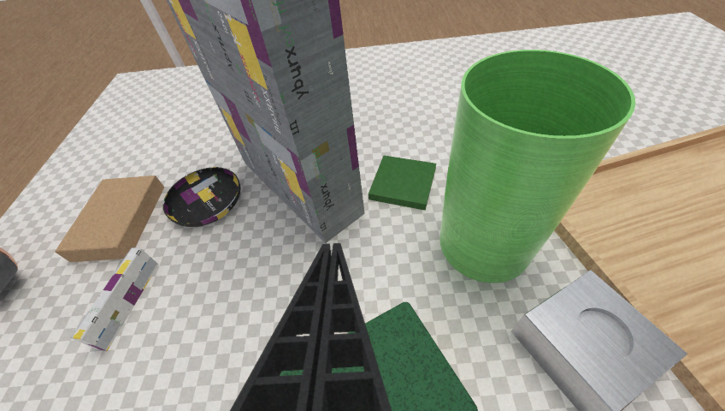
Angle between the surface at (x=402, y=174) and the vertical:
90 deg
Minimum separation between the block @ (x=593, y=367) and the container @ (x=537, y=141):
2.7 cm
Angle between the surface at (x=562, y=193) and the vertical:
1 deg
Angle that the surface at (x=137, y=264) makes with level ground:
89 deg
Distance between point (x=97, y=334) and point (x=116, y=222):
10.9 cm
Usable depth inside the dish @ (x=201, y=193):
0.9 cm
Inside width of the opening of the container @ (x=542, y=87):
7.9 cm
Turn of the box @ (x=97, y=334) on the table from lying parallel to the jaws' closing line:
79 deg
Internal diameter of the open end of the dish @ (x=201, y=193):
7.4 cm
